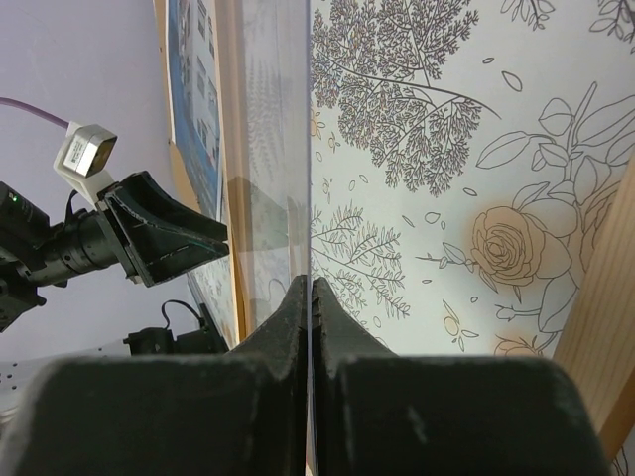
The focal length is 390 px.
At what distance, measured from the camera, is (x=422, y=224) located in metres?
0.160

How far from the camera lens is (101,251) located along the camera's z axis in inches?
15.21

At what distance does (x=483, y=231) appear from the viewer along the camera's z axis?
0.133 meters

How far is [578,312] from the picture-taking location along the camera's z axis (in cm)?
10.1

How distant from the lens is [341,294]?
23.6 centimetres

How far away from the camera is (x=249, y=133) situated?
32.8 cm

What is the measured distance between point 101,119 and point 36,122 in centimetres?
11.3

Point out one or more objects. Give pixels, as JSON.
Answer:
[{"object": "thin clear pane", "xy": [269, 149]}]

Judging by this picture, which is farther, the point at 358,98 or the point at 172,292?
the point at 172,292

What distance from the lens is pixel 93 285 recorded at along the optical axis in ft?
2.928

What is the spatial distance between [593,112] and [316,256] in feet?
0.600

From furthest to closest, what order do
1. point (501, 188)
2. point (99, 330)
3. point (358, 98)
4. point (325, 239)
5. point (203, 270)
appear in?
point (99, 330) > point (203, 270) > point (325, 239) > point (358, 98) > point (501, 188)

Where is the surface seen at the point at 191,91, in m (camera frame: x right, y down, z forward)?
(-0.164, -0.196, 0.513)

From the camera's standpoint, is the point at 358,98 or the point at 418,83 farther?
the point at 358,98

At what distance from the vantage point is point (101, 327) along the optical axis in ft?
3.063

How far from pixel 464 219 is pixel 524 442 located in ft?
0.389

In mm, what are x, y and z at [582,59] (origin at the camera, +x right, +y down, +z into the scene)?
(67, -45, 96)

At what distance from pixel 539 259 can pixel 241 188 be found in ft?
0.929
